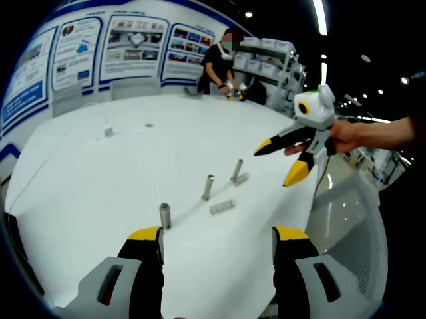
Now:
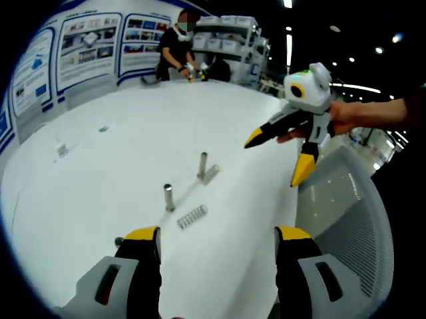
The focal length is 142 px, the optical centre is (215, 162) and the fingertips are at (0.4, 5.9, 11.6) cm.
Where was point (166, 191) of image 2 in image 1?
[209, 180]
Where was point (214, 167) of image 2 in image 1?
[245, 175]
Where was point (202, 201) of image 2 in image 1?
[232, 197]
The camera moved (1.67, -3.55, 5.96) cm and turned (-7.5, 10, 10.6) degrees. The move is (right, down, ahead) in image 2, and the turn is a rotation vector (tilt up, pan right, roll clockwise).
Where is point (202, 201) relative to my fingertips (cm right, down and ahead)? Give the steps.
Same point in image 1: (232, 197)
Lens distortion: small
With the camera's turn undone = (232, 197) rotated by (7.5, -10, -10.6) degrees = (211, 176)
Disparity in y = 176 - 201 = -25 px
Pixels from centre = 176 - 162 = 14 px
Depth = (focal length · move down - pixels from centre · move ahead) / disparity = (142 · (-3.55) - 14 · 5.96) / (-25) = (-504.1 - 83.44) / (-25) = -587.54 / (-25) = 23.5 cm
Right of the camera ≈ -2.1 cm
Down from the camera ≈ 6.6 cm
From the fingertips = (right, down, depth) - fingertips = (-2.1, 6.6, 23.5) - (0.4, 5.9, 11.6) = (-2.5, 0.7, 11.9) cm
Between the fingers? no
